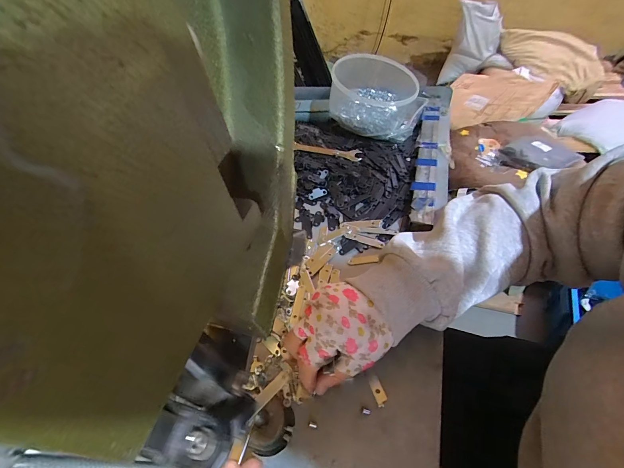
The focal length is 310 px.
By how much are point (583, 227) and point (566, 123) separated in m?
1.762

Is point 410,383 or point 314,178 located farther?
point 314,178

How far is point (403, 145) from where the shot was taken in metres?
0.535

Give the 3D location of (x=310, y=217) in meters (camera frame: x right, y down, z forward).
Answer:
(-0.002, -0.024, 0.450)

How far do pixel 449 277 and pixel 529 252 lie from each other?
0.328 ft

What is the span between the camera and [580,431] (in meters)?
0.228

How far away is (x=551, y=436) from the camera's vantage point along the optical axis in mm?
255

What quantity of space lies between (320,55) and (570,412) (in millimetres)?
1855

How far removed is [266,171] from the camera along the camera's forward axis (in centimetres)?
14.6

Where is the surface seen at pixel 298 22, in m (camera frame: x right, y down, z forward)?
(-0.069, -1.085, 1.581)

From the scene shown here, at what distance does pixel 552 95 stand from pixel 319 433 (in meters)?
2.014

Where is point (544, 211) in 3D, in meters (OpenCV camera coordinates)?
(0.223, -0.022, 0.295)

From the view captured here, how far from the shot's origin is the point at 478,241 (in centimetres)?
29.6

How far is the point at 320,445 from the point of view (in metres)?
0.272

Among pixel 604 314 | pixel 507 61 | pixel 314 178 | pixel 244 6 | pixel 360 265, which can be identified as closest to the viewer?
pixel 244 6

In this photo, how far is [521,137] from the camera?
3.057 ft

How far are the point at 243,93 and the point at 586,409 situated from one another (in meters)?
0.317

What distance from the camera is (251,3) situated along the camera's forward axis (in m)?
0.124

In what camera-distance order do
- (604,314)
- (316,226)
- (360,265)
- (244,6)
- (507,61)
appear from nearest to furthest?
(244,6) → (604,314) → (360,265) → (316,226) → (507,61)

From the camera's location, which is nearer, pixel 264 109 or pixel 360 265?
pixel 264 109

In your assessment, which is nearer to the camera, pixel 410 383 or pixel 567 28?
pixel 410 383

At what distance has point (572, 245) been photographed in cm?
28.0

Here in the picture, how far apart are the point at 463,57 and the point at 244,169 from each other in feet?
7.541
